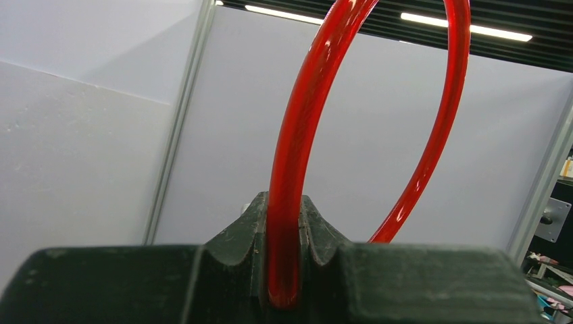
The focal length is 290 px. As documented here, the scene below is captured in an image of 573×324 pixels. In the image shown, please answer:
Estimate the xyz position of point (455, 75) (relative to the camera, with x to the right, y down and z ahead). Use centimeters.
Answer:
(9.3, -4.9, 16.0)

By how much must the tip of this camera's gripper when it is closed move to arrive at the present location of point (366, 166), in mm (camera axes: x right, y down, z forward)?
(224, -9, 657)

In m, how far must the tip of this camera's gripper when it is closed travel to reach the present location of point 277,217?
0.04

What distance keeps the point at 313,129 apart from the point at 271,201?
1.18 inches

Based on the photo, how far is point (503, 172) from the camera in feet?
2.34

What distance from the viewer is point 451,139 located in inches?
29.31

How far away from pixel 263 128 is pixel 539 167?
2.351 feet

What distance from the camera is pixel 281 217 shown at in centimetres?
10.5

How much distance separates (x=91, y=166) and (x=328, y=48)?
81.3 cm

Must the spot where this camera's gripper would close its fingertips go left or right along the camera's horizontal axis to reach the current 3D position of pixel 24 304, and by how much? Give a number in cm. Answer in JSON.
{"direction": "left", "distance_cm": 2.4}

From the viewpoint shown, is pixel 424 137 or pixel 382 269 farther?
pixel 424 137

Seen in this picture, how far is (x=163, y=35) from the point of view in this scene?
818 mm

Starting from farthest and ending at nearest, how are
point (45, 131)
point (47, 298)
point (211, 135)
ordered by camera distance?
point (211, 135) > point (45, 131) > point (47, 298)

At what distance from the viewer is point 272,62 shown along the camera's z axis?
0.88 m

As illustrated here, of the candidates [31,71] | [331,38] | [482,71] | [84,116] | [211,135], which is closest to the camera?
[331,38]

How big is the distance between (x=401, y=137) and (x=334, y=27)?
74.0cm

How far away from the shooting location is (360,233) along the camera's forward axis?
81.5cm

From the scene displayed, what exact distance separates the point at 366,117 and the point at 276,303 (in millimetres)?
752

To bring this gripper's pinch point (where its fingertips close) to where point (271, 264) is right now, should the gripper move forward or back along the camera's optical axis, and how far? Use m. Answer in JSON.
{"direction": "back", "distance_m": 0.042}

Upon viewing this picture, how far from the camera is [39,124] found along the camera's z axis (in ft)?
1.95

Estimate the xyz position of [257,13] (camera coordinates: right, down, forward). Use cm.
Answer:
(-8.9, -46.1, 89.3)

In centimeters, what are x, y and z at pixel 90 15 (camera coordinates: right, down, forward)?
(-42.5, -32.1, 62.6)

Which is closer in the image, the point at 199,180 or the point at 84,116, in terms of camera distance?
the point at 84,116

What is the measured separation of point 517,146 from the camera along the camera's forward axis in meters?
0.70

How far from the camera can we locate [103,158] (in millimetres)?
755
